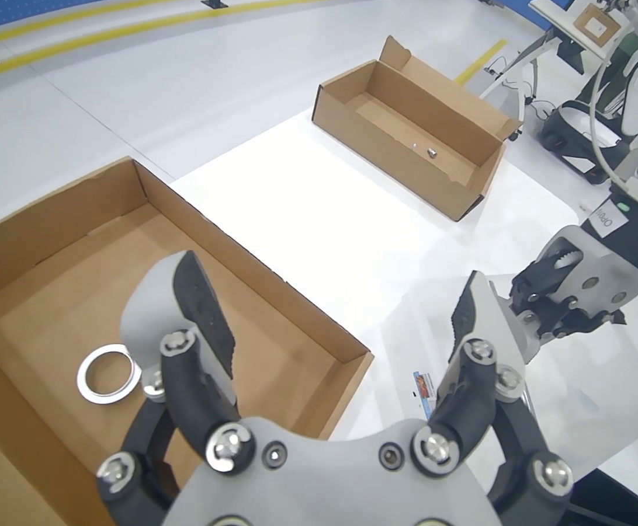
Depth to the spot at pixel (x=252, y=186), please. 402 mm or so.
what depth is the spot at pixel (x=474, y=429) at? Somewhere near 65 mm.
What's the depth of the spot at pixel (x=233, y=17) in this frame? 1908 mm from the camera.
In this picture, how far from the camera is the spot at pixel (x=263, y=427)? That's 65 mm.
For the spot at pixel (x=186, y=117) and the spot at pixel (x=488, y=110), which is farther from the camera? Looks like the spot at pixel (x=186, y=117).
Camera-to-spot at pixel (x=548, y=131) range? The camera is 1988 mm from the spot at pixel (x=548, y=131).
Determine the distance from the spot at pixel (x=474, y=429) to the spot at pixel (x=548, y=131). approx 2788 mm
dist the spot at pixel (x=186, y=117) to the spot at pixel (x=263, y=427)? My estimate is 1578 mm.
